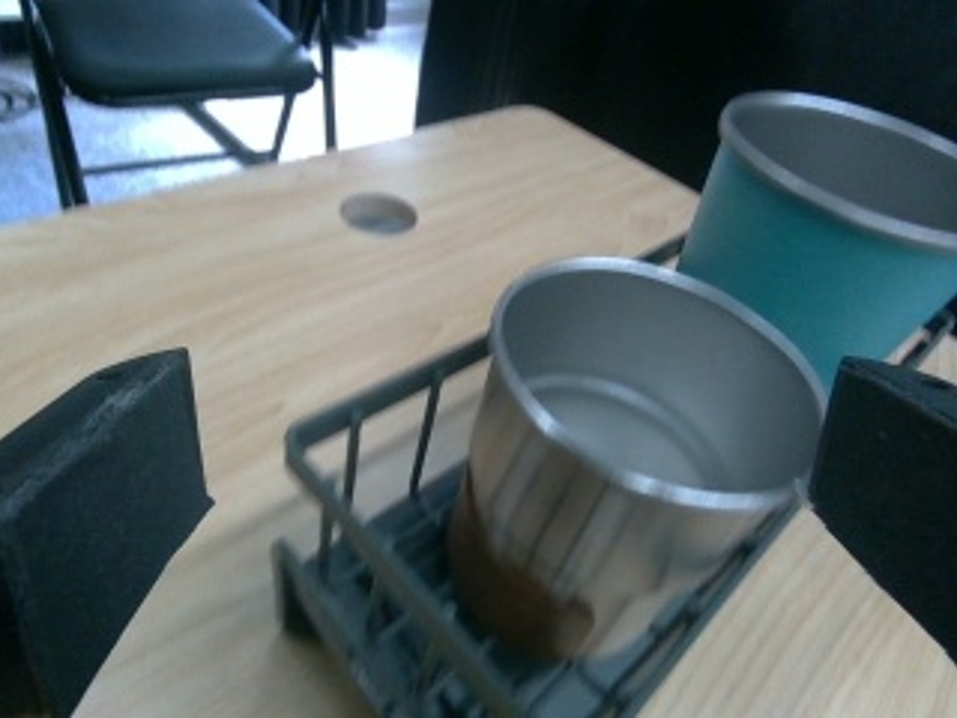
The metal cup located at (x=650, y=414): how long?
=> 4 inches
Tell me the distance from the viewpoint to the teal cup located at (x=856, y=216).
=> 6 inches
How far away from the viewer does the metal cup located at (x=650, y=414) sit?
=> 7 inches
